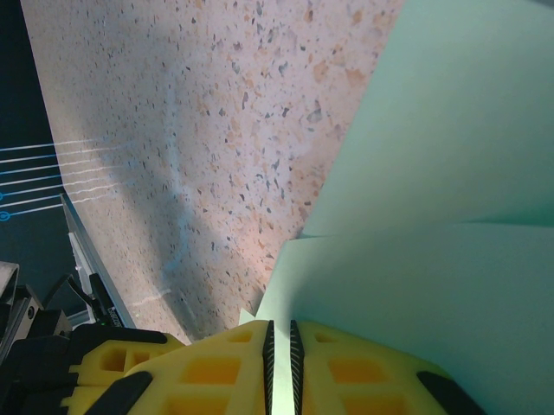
The estimated distance from pixel 420,284 to the paper near 451,173 is two centimetres.
In the real scene, pixel 371,340 and pixel 49,162 are separated by sixty-three centimetres, point to point.
Seen from the camera, of pixel 373,104 and pixel 49,162 the further one is pixel 49,162.
